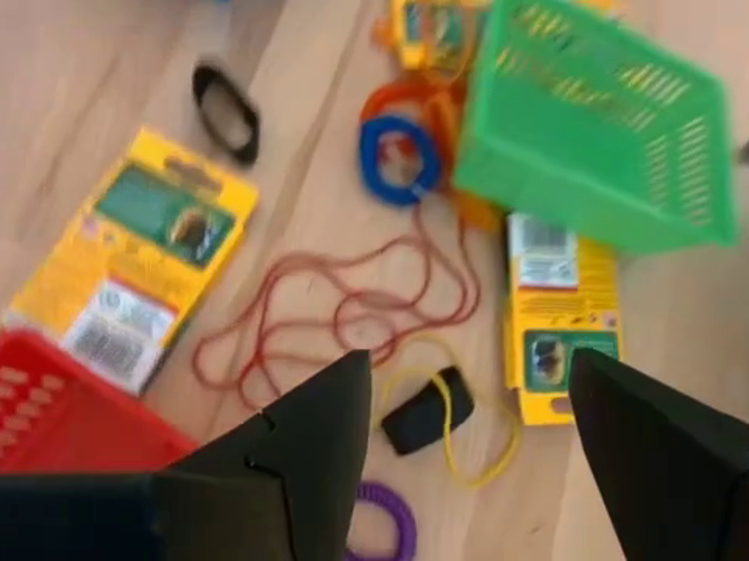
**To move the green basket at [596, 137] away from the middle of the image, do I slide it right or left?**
right

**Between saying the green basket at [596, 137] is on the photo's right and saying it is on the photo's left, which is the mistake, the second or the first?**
the second

